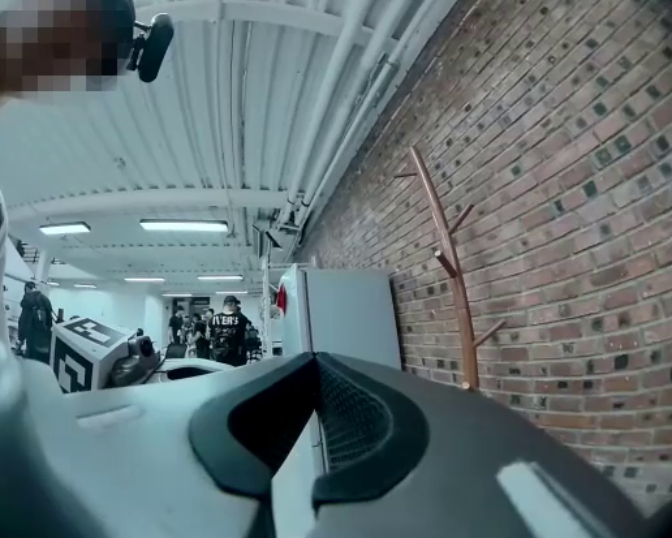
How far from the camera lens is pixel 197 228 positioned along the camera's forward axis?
2204mm

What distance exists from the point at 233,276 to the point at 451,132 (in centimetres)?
443.0

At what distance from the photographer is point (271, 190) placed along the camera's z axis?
2.39 metres

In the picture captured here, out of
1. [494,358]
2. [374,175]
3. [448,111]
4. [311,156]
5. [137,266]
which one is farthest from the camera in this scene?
[137,266]

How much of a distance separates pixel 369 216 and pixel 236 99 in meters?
1.44

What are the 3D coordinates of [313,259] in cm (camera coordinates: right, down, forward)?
(-30.1, -12.1, 257.7)

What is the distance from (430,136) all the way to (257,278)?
4.01m

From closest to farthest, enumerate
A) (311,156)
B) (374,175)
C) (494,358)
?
(494,358) → (374,175) → (311,156)

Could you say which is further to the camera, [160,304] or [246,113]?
[160,304]

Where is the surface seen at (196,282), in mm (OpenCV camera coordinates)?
(-3535, 354, 4280)

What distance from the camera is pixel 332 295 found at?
3.090ft

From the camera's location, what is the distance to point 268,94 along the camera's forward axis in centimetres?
118.8

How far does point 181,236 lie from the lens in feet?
10.21

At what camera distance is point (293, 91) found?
1.21m

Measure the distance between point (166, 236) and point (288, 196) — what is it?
9.763ft

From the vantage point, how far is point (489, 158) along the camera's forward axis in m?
0.58

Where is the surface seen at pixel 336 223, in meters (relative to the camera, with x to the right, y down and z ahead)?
(0.009, -0.461, 1.953)

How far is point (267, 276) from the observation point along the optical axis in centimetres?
239.5

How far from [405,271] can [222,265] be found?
427.1cm

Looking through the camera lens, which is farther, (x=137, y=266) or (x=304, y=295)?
(x=137, y=266)

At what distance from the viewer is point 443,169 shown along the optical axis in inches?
30.91

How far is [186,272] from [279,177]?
12.564 feet

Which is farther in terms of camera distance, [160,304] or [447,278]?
[160,304]
